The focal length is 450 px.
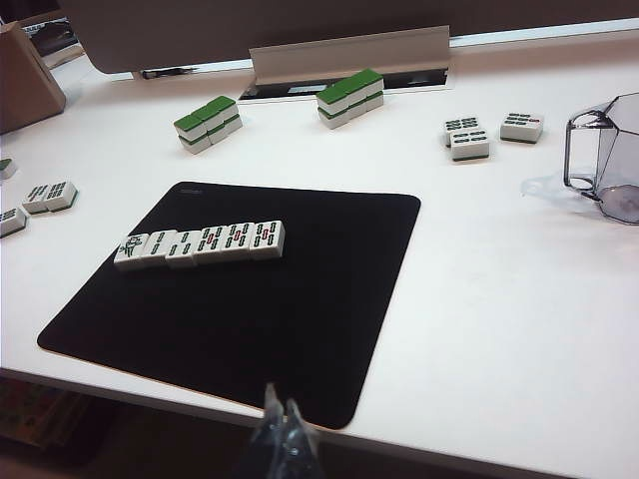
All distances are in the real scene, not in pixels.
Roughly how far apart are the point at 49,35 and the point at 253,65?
0.860 meters

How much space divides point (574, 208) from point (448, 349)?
21.5cm

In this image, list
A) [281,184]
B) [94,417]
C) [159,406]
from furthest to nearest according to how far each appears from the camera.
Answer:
[94,417] → [281,184] → [159,406]

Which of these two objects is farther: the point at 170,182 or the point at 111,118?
the point at 111,118

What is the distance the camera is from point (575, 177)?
47.7 cm

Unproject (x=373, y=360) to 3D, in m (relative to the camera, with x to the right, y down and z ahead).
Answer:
(0.042, 0.105, 0.390)

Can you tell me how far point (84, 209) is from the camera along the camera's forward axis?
2.211ft

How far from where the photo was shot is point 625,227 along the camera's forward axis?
43.8cm

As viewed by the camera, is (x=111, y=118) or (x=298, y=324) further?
(x=111, y=118)

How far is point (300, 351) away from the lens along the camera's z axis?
409mm

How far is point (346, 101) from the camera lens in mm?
679

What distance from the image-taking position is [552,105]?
2.015 feet

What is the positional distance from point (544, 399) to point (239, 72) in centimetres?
83.1

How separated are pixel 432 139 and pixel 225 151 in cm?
31.9

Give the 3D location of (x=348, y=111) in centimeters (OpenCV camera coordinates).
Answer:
(3.6, -19.3, 69.1)

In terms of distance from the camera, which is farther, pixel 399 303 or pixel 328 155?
pixel 328 155

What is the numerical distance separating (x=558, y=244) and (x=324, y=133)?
1.229 feet

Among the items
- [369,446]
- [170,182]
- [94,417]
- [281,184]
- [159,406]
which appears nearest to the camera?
[369,446]

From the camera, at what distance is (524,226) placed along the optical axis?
0.467 metres

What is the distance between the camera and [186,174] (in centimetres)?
68.8

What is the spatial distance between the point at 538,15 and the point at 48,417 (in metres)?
1.269

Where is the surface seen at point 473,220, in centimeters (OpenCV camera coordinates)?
(15.9, -1.9, 48.8)

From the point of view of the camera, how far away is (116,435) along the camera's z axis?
1.195m
